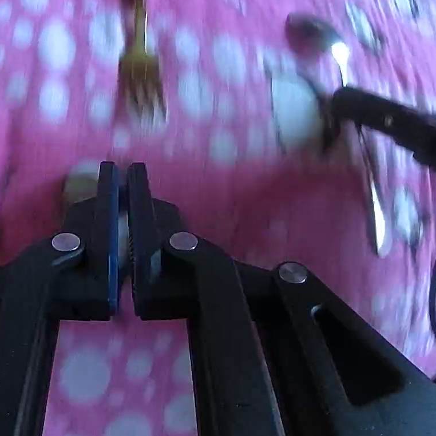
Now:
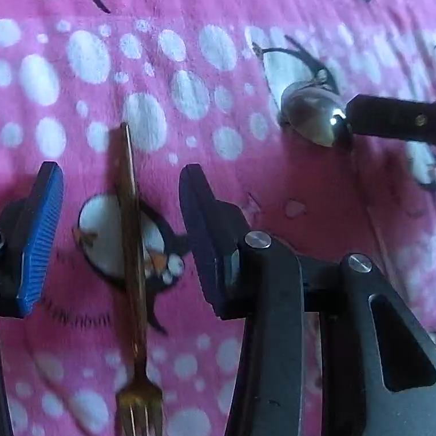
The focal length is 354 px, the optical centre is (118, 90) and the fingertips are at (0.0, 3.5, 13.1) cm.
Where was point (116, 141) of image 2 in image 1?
[116, 120]
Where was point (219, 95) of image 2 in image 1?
[223, 104]
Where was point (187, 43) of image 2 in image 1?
[202, 49]
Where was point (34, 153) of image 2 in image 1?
[33, 111]
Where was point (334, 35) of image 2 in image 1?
[341, 78]
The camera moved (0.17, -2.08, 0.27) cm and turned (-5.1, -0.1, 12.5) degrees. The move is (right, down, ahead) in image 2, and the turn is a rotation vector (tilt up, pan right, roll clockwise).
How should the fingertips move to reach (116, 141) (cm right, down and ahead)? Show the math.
Match in image 1: (116, 120)
Lens distortion: small
Corrected for the turn = (116, 120) rotated by (5.1, 0.1, -12.5) degrees = (120, 88)
Disparity in y = 88 - 141 = -53 px
Pixels from centre = 88 - 90 = -2 px
Depth = (focal length × move down - pixels from centre × move ahead) / disparity = (354 × (-2.08) - (-2) × 0.27) / (-53) = (-736.32 - (-0.54)) / (-53) = -735.78 / (-53) = 13.9 cm
Right of the camera = (x - centre x) × depth / focal length = (116 - 118) × 13.9 / 354 = -0.1 cm
Down from the camera = (y - centre y) × depth / focal length = (141 - 90) × 13.9 / 354 = 2.0 cm
Offset = (right, down, depth) - fingertips = (-0.1, 2.0, 13.9) - (0.0, 3.5, 13.1) = (-0.1, -1.5, 0.8) cm
Would the fingertips close on that exact spot? maybe
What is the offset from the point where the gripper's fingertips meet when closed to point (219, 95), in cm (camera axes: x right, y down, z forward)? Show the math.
Match in image 1: (223, 104)
Lens distortion: small
Corrected for the turn = (223, 104) rotated by (5.1, 0.1, -12.5) degrees = (221, 49)
Disparity in y = 49 - 95 = -46 px
Pixels from centre = 49 - 90 = -41 px
Depth = (focal length × move down - pixels from centre × move ahead) / disparity = (354 × (-2.08) - (-41) × 0.27) / (-46) = (-736.32 - (-11.07)) / (-46) = -725.25 / (-46) = 15.8 cm
Right of the camera = (x - centre x) × depth / focal length = (219 - 118) × 15.8 / 354 = 4.5 cm
Down from the camera = (y - centre y) × depth / focal length = (95 - 90) × 15.8 / 354 = 0.2 cm
Offset = (right, down, depth) - fingertips = (4.5, 0.2, 15.8) - (0.0, 3.5, 13.1) = (4.5, -3.3, 2.7) cm
Would the fingertips close on that exact spot? no
